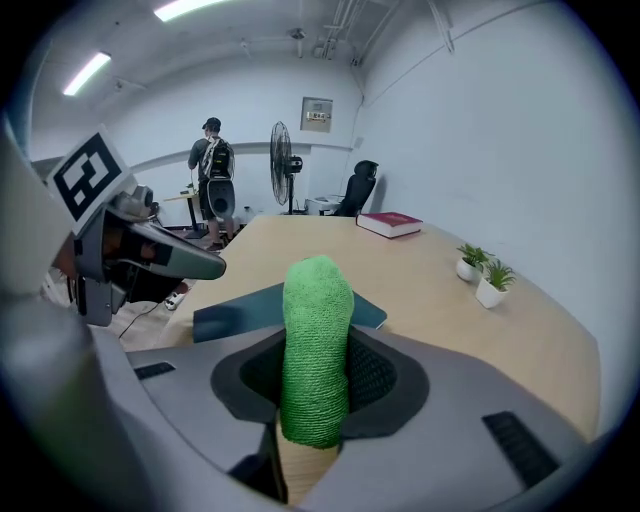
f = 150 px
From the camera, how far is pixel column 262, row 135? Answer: 191 cm
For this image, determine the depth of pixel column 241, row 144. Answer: 197 cm
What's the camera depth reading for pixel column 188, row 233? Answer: 222 cm
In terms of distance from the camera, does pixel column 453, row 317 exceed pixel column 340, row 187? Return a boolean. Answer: false
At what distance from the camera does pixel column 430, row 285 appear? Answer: 27 cm
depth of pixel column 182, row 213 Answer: 224 cm
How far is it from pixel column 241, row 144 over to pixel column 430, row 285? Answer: 289 cm
